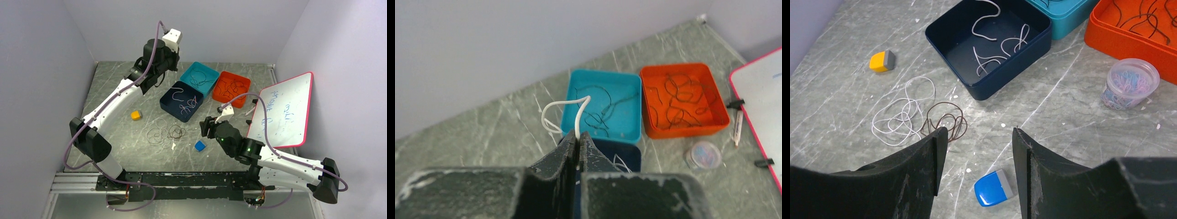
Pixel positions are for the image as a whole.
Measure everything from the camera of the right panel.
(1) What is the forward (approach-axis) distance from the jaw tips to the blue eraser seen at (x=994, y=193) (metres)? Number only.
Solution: 0.007
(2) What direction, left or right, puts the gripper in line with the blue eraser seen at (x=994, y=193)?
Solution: right
